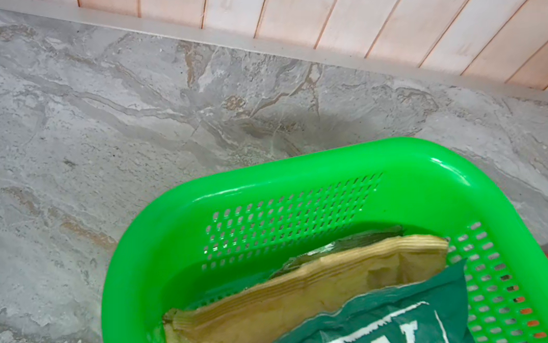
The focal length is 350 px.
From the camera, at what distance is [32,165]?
0.26 m

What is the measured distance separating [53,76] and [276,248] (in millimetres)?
244

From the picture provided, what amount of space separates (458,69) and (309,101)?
0.773ft

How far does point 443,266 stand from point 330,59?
0.25m

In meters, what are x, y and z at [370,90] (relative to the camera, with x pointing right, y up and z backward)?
(0.102, 0.079, -0.405)

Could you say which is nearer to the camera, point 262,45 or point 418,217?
point 418,217

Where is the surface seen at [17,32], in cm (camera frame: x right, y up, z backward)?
(-24.1, 12.1, -31.2)

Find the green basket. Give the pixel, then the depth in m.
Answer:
(283, 168), 0.210 m

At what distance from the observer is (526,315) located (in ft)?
0.76

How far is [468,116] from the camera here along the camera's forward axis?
0.43 metres

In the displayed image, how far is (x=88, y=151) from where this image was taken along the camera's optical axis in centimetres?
27.8

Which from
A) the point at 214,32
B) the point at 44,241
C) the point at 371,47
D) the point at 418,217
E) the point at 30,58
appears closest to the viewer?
the point at 44,241

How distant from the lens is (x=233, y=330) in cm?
19.2

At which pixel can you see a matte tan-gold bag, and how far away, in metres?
(336, 277), 0.240 metres

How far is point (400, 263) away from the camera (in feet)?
0.88

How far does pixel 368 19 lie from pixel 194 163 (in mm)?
260

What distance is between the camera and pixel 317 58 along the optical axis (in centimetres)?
41.7

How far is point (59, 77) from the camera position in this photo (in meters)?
0.30

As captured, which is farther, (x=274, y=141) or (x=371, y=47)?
(x=371, y=47)
